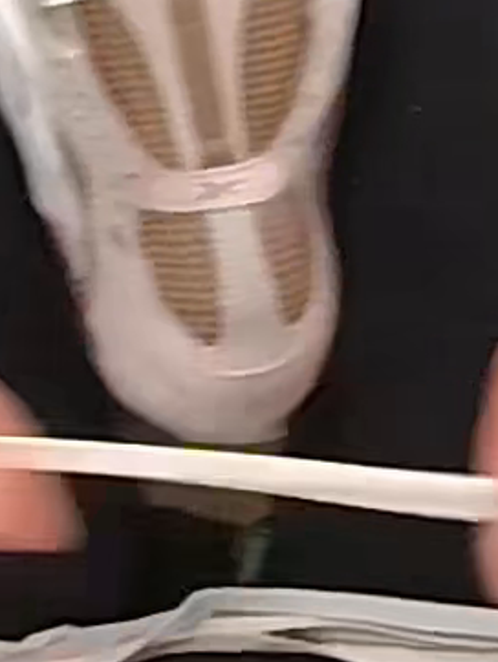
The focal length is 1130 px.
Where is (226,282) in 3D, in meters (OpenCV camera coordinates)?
(-0.007, -0.015, 0.343)

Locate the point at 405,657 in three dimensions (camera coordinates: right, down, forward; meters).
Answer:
(0.049, 0.102, 0.380)

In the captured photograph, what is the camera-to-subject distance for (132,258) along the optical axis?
0.354 metres

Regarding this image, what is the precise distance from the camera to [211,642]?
1.277ft

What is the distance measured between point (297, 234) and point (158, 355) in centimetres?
5.9

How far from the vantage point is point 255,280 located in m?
0.342

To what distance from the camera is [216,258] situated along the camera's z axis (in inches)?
13.44

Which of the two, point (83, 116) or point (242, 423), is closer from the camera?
point (83, 116)

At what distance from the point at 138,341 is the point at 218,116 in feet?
0.270

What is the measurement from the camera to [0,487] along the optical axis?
22.0cm

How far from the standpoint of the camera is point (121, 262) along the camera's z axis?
1.171 ft

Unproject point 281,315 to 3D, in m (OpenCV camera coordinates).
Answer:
(0.010, -0.005, 0.346)

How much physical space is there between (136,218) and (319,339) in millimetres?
70

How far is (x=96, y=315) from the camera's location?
1.242ft

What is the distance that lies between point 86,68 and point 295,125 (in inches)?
2.59

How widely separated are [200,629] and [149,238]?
0.438 feet

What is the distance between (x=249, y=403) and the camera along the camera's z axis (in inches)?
14.20

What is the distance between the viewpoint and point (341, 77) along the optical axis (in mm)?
343

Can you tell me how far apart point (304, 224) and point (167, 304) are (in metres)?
0.050
